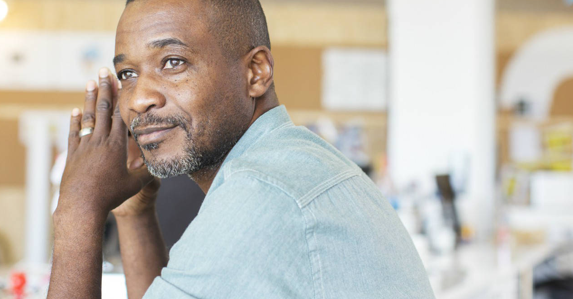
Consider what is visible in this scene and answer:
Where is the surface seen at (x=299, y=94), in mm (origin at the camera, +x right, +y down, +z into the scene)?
(131, -563, 7321)

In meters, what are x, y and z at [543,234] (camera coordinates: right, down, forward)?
(1.54, 0.51, 4.38)

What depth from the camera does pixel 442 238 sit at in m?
3.17

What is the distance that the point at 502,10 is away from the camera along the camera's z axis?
766 cm

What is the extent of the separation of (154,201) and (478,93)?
3.54 m

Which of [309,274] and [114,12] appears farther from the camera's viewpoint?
[114,12]

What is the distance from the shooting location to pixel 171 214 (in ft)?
5.38

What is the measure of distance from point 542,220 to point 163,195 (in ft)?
13.0

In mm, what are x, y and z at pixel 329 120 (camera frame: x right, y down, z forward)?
(434, -296, 7327)

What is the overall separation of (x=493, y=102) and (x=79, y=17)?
447 centimetres

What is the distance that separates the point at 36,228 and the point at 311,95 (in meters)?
3.64

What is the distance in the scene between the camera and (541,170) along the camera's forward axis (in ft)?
18.2

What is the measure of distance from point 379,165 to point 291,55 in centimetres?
204

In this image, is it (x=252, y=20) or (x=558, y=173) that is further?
(x=558, y=173)

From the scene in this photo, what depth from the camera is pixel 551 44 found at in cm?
767

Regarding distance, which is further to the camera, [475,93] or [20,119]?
[20,119]

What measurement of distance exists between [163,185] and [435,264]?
140 centimetres

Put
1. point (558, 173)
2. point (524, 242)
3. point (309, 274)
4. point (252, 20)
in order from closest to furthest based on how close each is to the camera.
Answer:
point (309, 274), point (252, 20), point (524, 242), point (558, 173)

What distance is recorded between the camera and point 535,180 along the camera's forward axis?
16.9 feet

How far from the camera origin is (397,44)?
4903 mm

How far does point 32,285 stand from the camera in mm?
2149

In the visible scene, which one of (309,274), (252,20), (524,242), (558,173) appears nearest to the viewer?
(309,274)

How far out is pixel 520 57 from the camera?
7.62 metres
